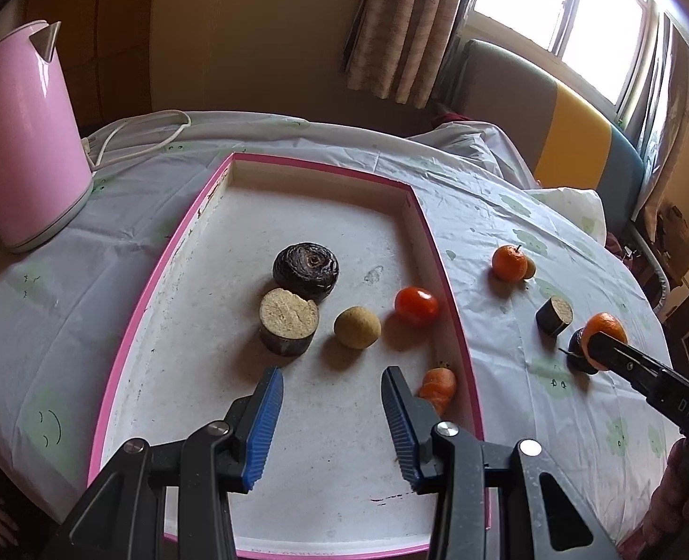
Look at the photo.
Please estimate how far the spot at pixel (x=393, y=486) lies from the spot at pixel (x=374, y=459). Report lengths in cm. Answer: About 1.9 cm.
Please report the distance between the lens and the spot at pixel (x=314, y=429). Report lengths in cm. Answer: About 13.6 cm.
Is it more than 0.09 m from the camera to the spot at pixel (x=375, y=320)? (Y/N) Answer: Y.
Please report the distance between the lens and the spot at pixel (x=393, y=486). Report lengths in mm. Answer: About 122 mm.
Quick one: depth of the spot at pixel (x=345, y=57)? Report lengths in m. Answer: About 0.885 m.
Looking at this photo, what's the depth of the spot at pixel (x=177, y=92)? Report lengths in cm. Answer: About 108.0 cm.
